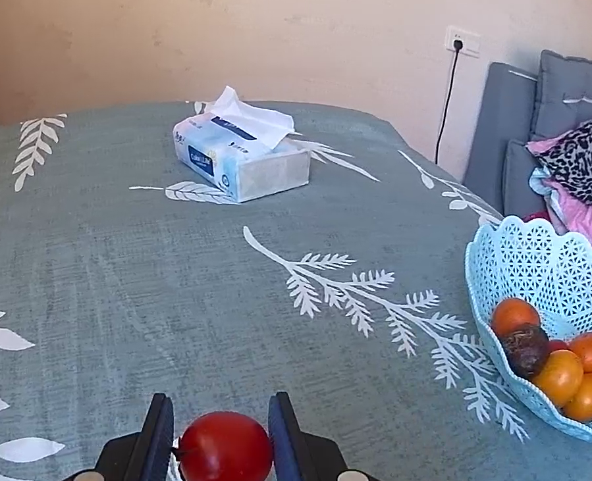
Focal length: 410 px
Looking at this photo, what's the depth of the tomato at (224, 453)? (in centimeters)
10 cm

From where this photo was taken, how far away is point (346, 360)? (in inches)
10 in

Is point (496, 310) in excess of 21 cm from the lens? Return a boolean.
True

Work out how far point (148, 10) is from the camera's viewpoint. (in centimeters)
92 cm

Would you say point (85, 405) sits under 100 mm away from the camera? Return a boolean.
False

